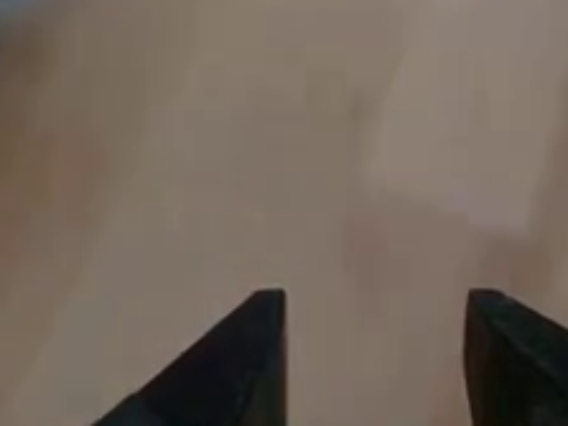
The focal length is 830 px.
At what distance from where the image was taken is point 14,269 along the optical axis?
0.573 feet

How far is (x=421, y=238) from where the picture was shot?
18.8cm

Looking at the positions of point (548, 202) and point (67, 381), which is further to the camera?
point (548, 202)

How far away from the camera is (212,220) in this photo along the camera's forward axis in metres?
0.184

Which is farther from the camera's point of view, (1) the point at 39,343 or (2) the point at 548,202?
(2) the point at 548,202

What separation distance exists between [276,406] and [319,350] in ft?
0.272

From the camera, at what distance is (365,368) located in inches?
6.86

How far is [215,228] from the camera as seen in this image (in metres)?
0.184

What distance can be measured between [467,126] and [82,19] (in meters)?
0.098

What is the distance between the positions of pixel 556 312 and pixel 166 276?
3.42 inches

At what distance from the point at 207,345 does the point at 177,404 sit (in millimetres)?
14

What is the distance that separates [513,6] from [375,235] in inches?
3.19

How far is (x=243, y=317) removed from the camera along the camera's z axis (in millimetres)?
95

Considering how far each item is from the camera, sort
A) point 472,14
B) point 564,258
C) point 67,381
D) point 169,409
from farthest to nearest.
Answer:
point 472,14, point 564,258, point 67,381, point 169,409

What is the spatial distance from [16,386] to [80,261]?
28 mm

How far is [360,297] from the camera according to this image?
7.11 inches

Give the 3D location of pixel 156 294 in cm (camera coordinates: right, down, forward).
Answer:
(-2.7, 1.7, 17.6)

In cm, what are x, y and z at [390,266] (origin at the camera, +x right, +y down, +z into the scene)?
(2.4, 1.2, 18.4)

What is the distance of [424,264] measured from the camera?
0.608 ft

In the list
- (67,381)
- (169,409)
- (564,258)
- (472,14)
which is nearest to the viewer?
(169,409)

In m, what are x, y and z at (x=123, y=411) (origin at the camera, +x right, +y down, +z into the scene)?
(-0.014, 0.017, 0.072)

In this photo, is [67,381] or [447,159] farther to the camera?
[447,159]

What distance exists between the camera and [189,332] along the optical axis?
173 mm
